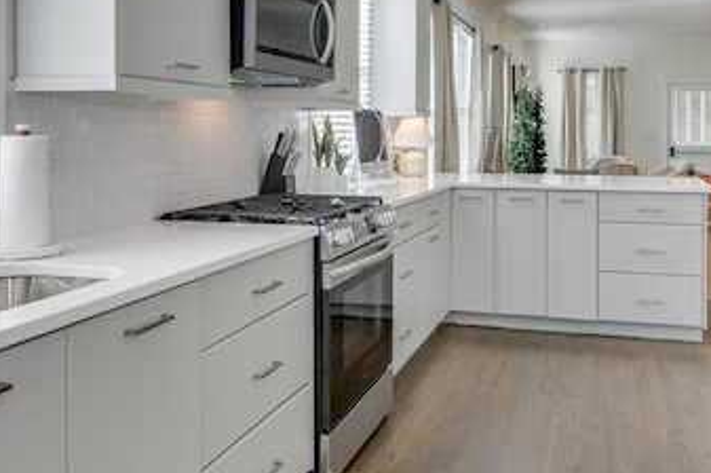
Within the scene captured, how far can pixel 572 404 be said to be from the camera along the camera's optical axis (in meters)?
3.25

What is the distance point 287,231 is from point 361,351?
68 cm

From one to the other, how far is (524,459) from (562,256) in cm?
173

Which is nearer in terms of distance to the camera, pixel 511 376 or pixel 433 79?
pixel 511 376

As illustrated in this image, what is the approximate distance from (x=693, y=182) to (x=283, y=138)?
2.63 metres

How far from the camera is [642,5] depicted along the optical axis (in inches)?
342

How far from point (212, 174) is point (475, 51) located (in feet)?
18.4

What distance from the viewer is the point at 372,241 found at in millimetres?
2754

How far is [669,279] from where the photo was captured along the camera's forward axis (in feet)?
13.3

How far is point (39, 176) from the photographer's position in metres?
1.85

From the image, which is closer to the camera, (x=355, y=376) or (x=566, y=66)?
(x=355, y=376)

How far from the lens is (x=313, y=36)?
9.11 ft

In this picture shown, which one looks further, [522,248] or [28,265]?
[522,248]

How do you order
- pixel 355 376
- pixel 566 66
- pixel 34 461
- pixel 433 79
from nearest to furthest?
pixel 34 461
pixel 355 376
pixel 433 79
pixel 566 66

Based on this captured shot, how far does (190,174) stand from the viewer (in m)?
2.80

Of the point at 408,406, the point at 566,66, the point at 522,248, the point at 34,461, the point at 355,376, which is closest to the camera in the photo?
the point at 34,461

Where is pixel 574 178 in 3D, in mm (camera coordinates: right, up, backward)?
(1492, 397, -4839)

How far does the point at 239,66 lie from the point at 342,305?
87 centimetres

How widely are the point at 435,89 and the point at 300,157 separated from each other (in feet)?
8.83

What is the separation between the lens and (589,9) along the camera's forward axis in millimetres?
9055

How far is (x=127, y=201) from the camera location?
2442 millimetres

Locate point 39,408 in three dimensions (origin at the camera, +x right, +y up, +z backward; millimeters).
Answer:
(-530, -283, -1298)

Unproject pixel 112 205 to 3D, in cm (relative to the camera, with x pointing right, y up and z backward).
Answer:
(-77, 10, -237)
